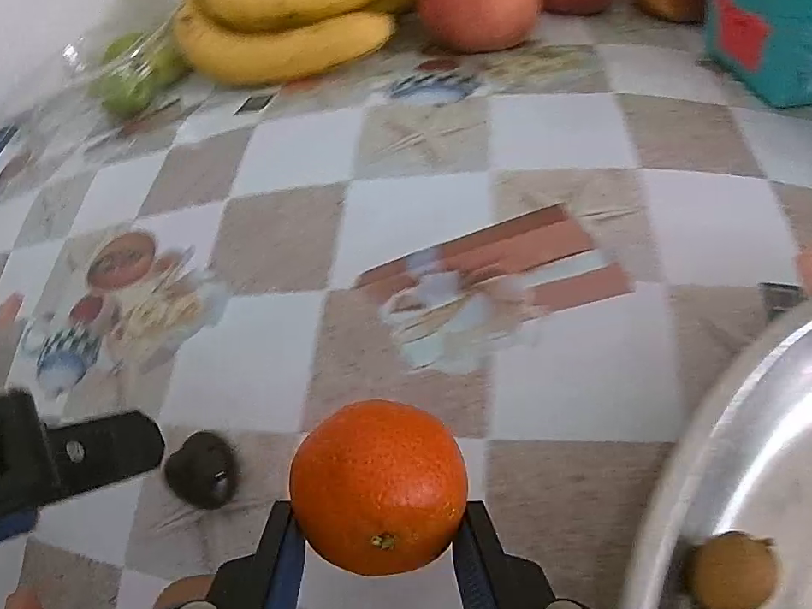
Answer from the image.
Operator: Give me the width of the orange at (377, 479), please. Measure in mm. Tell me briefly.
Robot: To grasp the orange at (377, 479), the gripper must open about 37mm.
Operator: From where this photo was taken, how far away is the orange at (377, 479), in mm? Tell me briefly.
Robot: The orange at (377, 479) appears at a camera distance of 99mm.
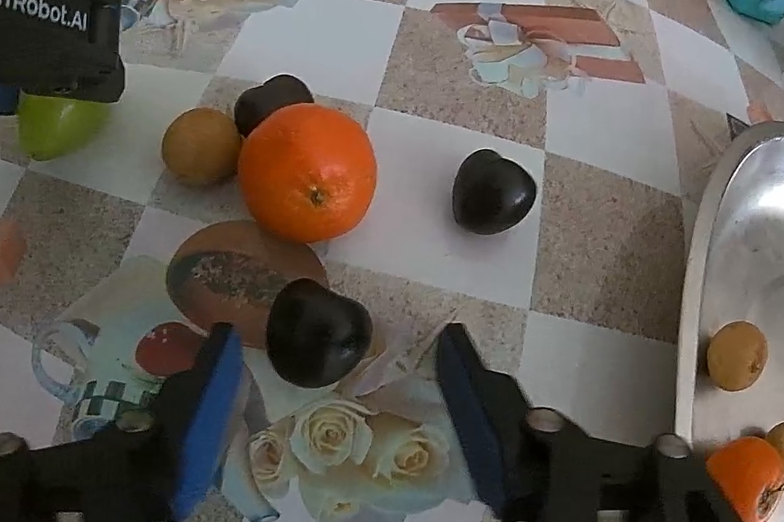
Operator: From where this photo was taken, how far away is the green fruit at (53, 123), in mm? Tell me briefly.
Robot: The green fruit at (53, 123) appears at a camera distance of 136mm.
